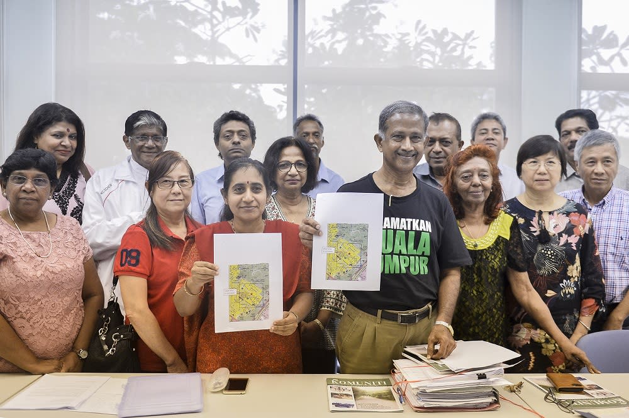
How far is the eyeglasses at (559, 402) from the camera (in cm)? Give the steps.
Opposite edges: (544, 395), (574, 412)
Physical span across the view: about 13.7 cm
Span in pixels = sqrt((574 - 544)^2 + (412 - 395)^2) = 34 px
Focal length: about 460 px
Distance = focal length * physical span / span in pixels = 460 * 13.7 / 34 = 185.4 cm
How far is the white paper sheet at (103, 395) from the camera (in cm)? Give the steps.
Opposite edges: (76, 410), (127, 379)
Physical span across the view: about 24.0 cm
Span in pixels = sqrt((127 - 76)^2 + (410 - 379)^2) = 60 px
Distance = focal length * physical span / span in pixels = 460 * 24.0 / 60 = 184.0 cm
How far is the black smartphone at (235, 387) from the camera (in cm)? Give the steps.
Opposite edges: (222, 392), (248, 378)
Physical span across the view: about 12.7 cm
Span in pixels = sqrt((248 - 222)^2 + (392 - 378)^2) = 30 px
Distance = focal length * physical span / span in pixels = 460 * 12.7 / 30 = 194.7 cm
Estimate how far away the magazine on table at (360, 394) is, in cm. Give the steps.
Opposite edges: (327, 396), (400, 396)
Physical span across the view: about 30.1 cm
Span in pixels = 400 - 327 = 73 px
Distance = focal length * physical span / span in pixels = 460 * 30.1 / 73 = 189.7 cm
